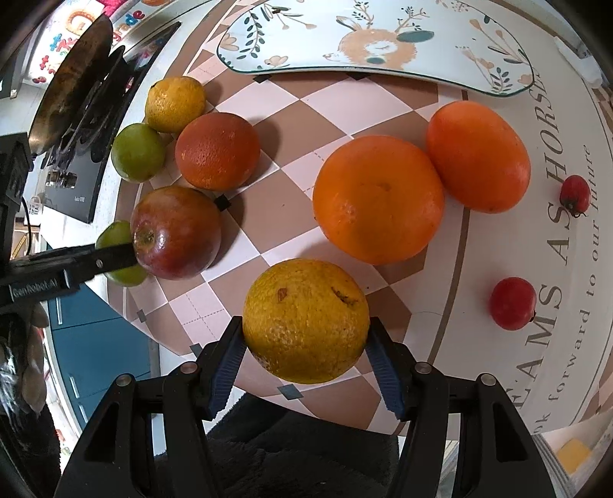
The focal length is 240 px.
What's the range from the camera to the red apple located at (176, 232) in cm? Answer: 11.8 cm
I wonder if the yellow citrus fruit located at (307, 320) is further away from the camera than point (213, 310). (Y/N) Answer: N
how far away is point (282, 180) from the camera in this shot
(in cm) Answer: 15.0 cm
